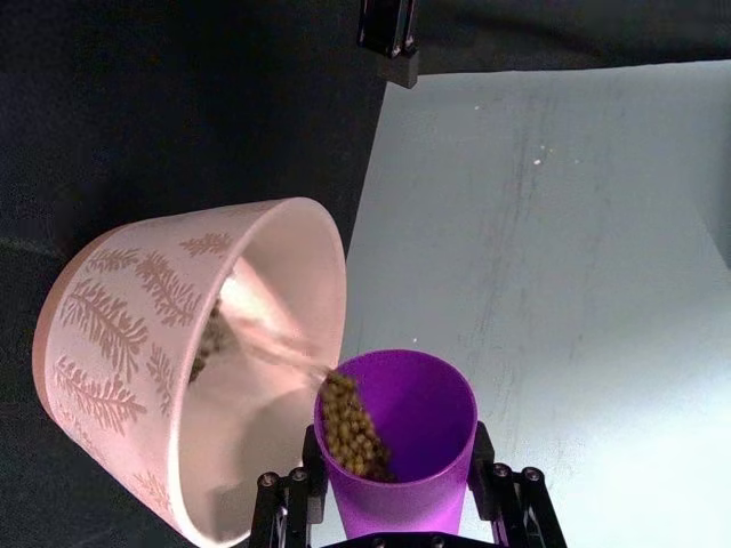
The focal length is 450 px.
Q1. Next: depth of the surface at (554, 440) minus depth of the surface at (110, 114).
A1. The gap is 0.480 m.

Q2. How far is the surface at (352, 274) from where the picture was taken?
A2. I'd say 0.772 m.

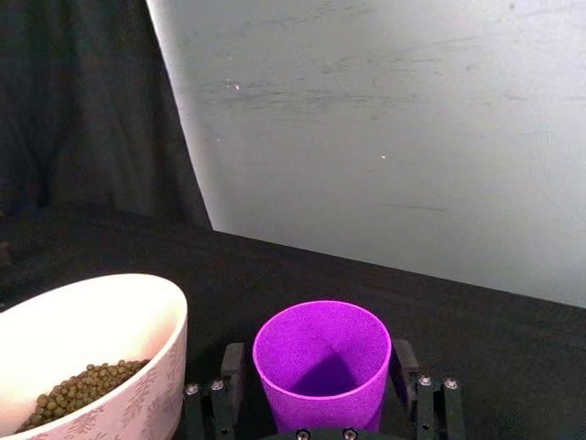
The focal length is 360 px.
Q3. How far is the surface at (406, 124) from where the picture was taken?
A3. I'd say 0.601 m.

